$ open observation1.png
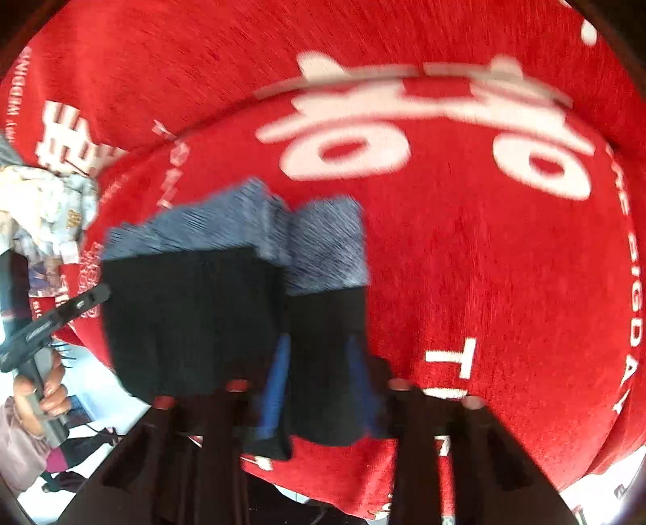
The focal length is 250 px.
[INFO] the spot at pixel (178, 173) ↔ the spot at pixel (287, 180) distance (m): 0.198
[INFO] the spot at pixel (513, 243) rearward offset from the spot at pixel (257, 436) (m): 0.079
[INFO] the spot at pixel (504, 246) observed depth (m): 0.145
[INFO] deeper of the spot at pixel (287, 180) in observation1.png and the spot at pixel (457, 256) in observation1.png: spot at pixel (287, 180) in observation1.png
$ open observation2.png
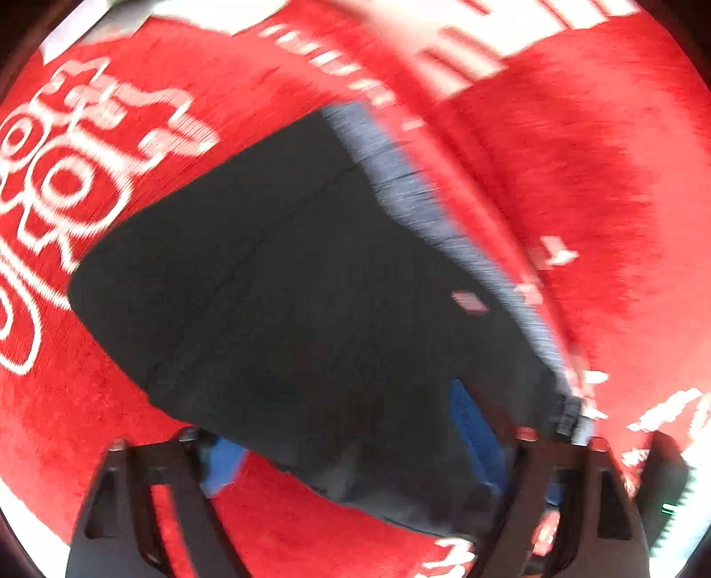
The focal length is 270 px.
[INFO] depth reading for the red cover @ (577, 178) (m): 0.155
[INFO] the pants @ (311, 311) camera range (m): 0.114
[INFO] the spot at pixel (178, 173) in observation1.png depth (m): 0.298
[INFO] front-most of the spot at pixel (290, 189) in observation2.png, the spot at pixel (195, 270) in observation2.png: spot at pixel (195, 270) in observation2.png
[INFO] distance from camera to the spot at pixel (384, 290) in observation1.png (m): 0.175
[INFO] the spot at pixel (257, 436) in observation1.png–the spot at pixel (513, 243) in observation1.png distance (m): 0.197
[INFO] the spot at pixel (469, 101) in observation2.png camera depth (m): 0.171
